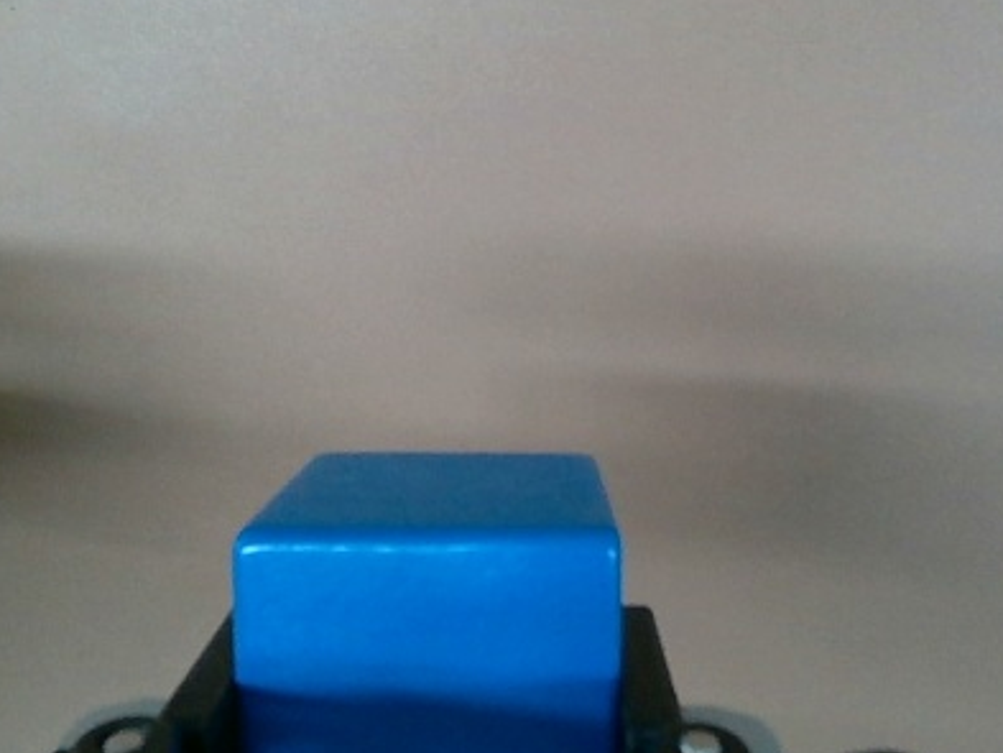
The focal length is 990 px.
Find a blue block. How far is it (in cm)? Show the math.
Location: (424, 596)
Endpoints: (238, 676), (618, 676)
Size in the image = 618 - 238 = 380 px
Actual size ≈ 5.1 cm
Depth = focal length * actual size / size in the image = 990 * 5.1 / 380 = 13.3 cm
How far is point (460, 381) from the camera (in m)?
0.391
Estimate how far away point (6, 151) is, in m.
0.382
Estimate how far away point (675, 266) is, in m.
0.378
